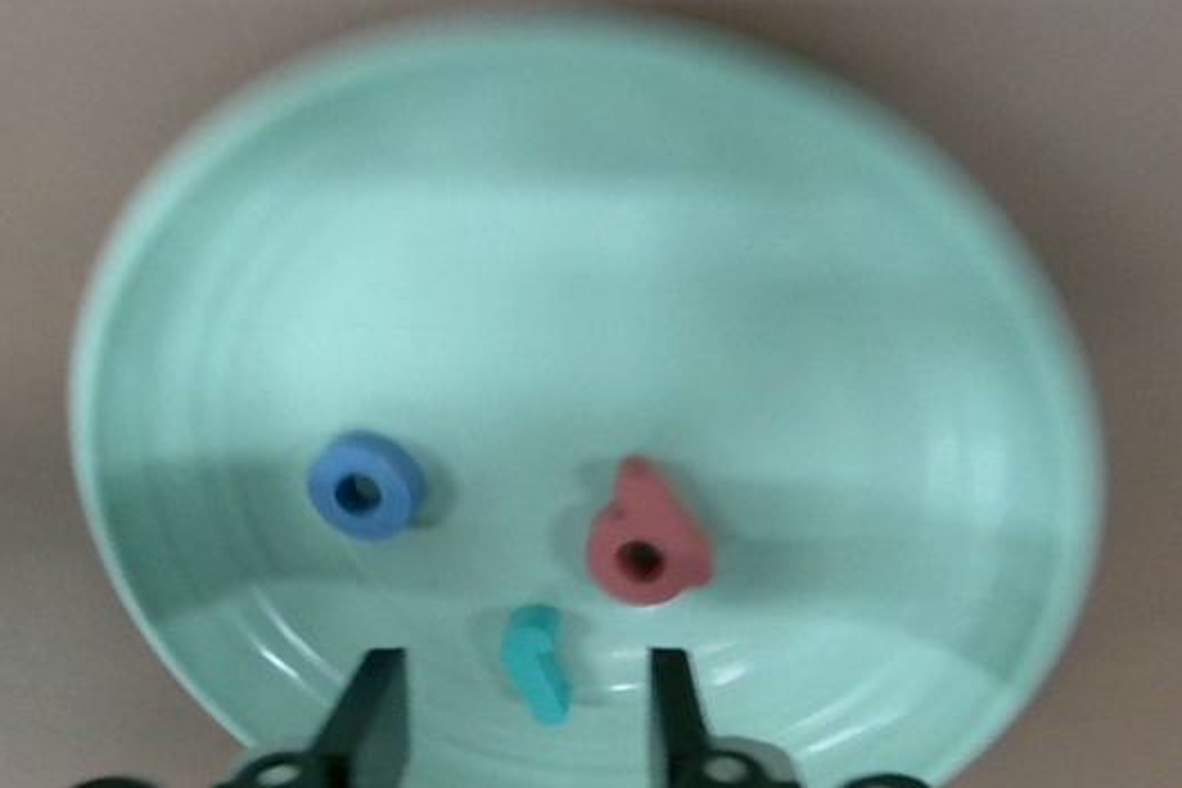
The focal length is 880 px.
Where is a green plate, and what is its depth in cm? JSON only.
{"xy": [598, 197], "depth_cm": 16.4}
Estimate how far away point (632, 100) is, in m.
0.149
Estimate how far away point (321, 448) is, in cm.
19.6
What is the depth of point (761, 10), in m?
0.151
